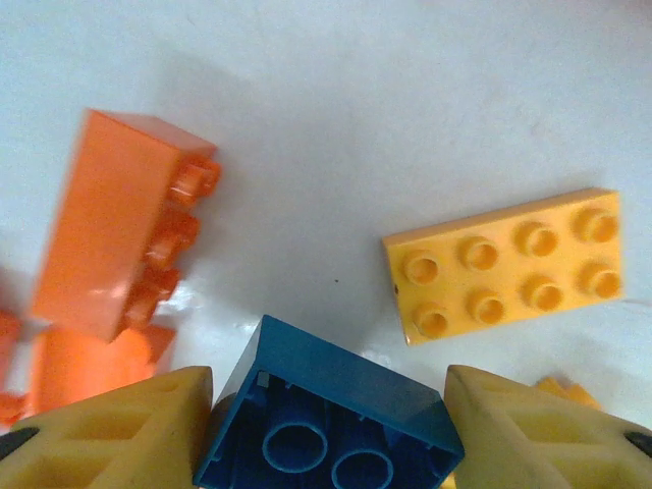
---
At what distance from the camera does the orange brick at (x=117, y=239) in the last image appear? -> The camera is 8.3 centimeters from the orange brick at (x=117, y=239) in the last image.
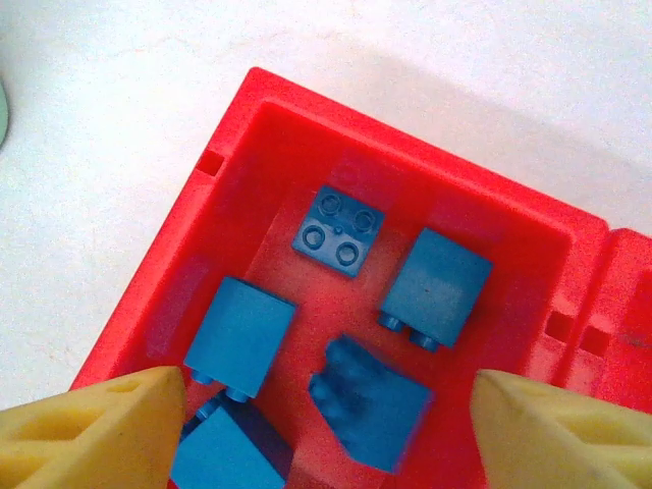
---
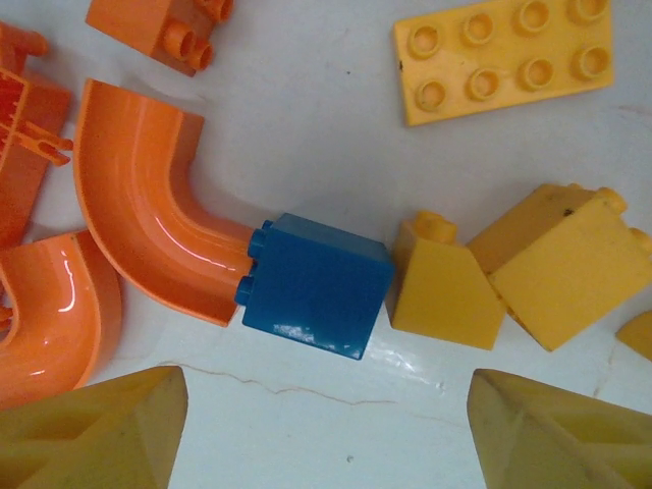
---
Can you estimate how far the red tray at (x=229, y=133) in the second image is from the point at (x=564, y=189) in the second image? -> 16.5 centimeters or so.
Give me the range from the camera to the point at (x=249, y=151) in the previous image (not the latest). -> 13.0 centimeters or so.
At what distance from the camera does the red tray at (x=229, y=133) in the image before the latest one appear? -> Maybe 12.1 centimeters.
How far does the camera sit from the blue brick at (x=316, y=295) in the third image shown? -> 11.7 centimeters.
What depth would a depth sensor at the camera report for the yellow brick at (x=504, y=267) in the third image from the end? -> Its depth is about 11.0 centimeters.
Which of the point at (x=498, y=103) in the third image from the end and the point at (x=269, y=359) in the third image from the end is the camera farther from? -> The point at (x=498, y=103) in the third image from the end is deeper.
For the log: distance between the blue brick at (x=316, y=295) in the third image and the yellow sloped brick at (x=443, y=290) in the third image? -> They're about 3.7 centimeters apart.
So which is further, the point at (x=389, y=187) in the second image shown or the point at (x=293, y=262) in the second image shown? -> The point at (x=293, y=262) in the second image shown, it's more distant.
